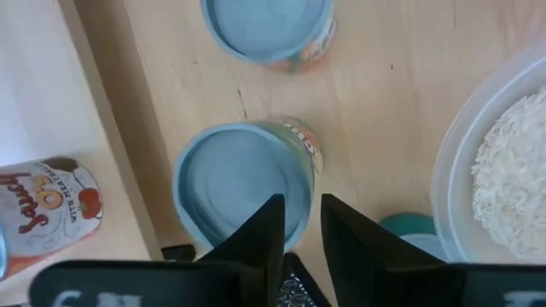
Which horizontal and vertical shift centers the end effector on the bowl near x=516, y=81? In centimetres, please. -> right: 9.8 / up: 4.5
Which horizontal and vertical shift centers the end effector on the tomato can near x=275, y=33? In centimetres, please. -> left: 1.0 / up: 6.6
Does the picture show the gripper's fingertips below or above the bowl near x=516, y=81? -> below
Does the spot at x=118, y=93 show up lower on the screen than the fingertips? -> no
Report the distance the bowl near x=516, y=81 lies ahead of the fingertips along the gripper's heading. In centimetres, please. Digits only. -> 3.1
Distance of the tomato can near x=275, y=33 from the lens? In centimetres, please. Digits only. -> 13.8
